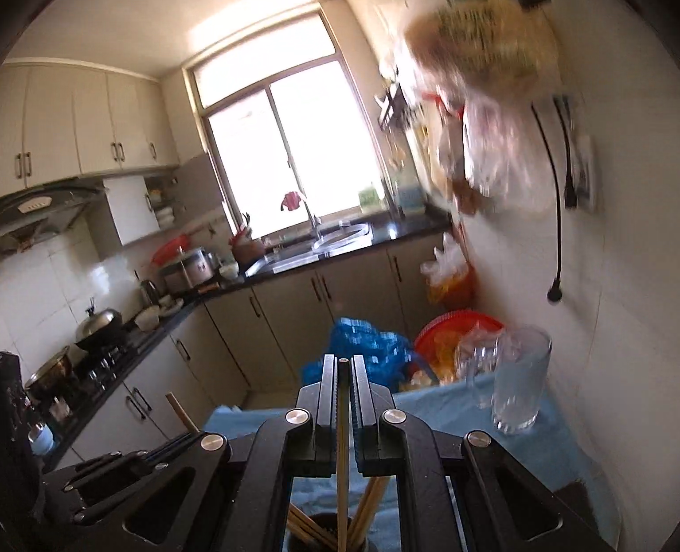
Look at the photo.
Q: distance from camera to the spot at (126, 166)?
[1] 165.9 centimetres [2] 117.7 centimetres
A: [2]
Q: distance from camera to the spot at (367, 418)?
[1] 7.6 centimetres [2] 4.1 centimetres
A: [1]
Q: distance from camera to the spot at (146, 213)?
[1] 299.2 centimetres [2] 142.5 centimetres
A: [2]
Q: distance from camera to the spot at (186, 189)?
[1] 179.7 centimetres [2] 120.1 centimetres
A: [1]
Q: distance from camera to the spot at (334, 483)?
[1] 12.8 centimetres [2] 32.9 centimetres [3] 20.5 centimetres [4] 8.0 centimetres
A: [2]
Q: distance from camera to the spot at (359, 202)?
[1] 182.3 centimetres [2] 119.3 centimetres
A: [1]
